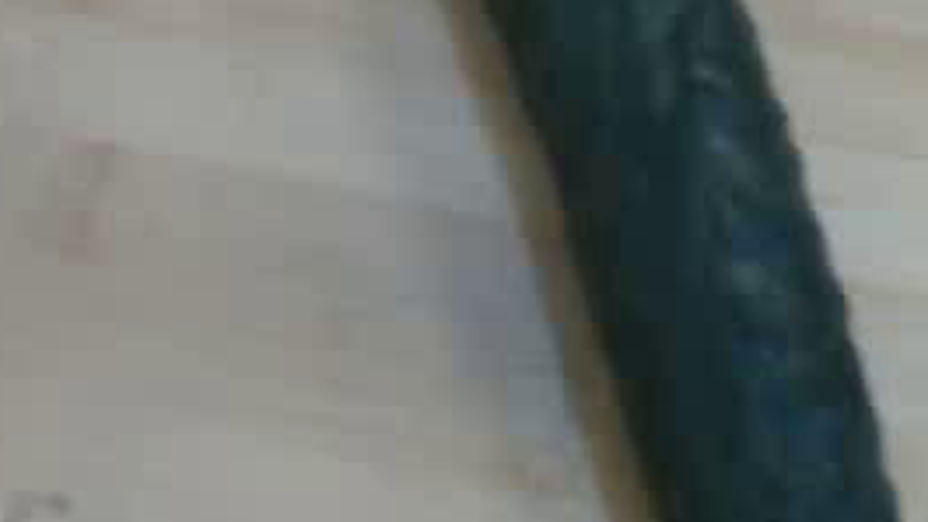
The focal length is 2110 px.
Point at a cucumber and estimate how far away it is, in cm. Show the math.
Pixel: (712, 292)
Edge pixels: (643, 465), (871, 398)
Span in pixels = √((871 - 643)² + (465 - 398)²) = 238 px
Actual span ≈ 3.7 cm
Distance = focal length × actual span / span in pixels = 2110 × 3.7 / 238 = 32.8 cm
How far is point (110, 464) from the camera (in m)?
0.391
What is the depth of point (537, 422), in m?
0.381
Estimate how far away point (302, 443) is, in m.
0.387
